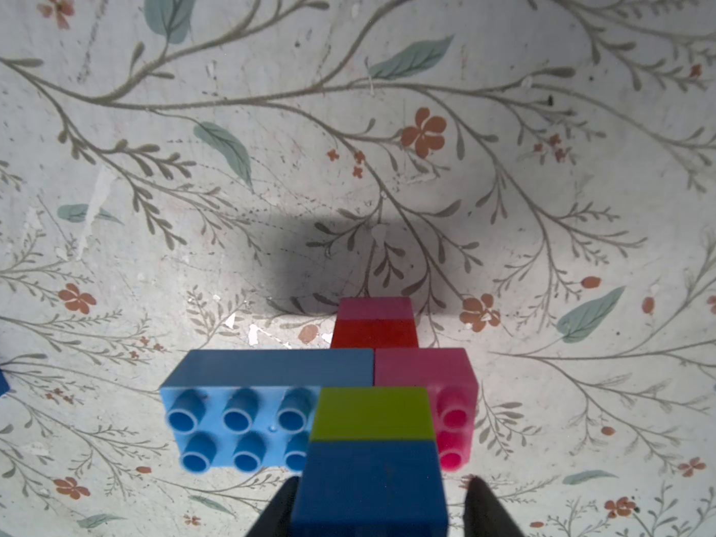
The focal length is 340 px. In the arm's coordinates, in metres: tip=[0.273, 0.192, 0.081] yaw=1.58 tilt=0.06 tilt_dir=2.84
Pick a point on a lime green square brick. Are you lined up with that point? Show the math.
Lime green square brick: at (373, 414)
Where the gripper would land: (391, 495)
Offset right in the picture ≈ -0.005 m
Offset up in the picture ≈ 0.022 m
Picture right, in the arm's axes = (cos(yaw), sin(yaw)) = (cos(1.58), sin(1.58)) = (-0.009, 1.000)
Picture up, in the arm's axes = (-sin(yaw), cos(yaw)) = (-1.000, -0.009)
Move = offset right × picture right + offset up × picture up = -0.005 × (-0.009, 1.000) + 0.022 × (-1.000, -0.009) = (-0.022, -0.005) m
New position = tip + move = (0.273, 0.192) + (-0.022, -0.005) = (0.251, 0.187) m
Distance to move = √((-0.022)² + (-0.005)²) = 0.023 m
Lined up (within 0.02 m)? 0.023 ≥ 0.02, so no
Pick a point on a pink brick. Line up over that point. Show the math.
Pink brick: at (452, 397)
Where the gripper would land: (391, 495)
Offset right in the picture ≈ 0.018 m
Offset up in the picture ≈ 0.020 m
Picture right, in the arm's axes = (cos(yaw), sin(yaw)) = (cos(1.58), sin(1.58)) = (-0.009, 1.000)
Picture up, in the arm's axes = (-sin(yaw), cos(yaw)) = (-1.000, -0.009)
Move = offset right × picture right + offset up × picture up = 0.018 × (-0.009, 1.000) + 0.020 × (-1.000, -0.009) = (-0.020, 0.018) m
New position = tip + move = (0.273, 0.192) + (-0.020, 0.018) = (0.253, 0.210) m
Distance to move = √((-0.020)² + 0.018²) = 0.027 m
Lined up before moving (within 0.02 m)? 0.027 ≥ 0.02, so no
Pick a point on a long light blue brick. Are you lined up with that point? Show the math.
Long light blue brick: at (241, 407)
Where the gripper would land: (391, 495)
Offset right in the picture ≈ -0.044 m
Offset up in the picture ≈ 0.017 m
Picture right, in the arm's axes = (cos(yaw), sin(yaw)) = (cos(1.58), sin(1.58)) = (-0.009, 1.000)
Picture up, in the arm's axes = (-sin(yaw), cos(yaw)) = (-1.000, -0.009)
Move = offset right × picture right + offset up × picture up = -0.044 × (-0.009, 1.000) + 0.017 × (-1.000, -0.009) = (-0.017, -0.044) m
New position = tip + move = (0.273, 0.192) + (-0.017, -0.044) = (0.256, 0.148) m
Distance to move = √((-0.017)² + (-0.044)²) = 0.047 m
Lined up (within 0.02 m)? 0.047 ≥ 0.02, so no
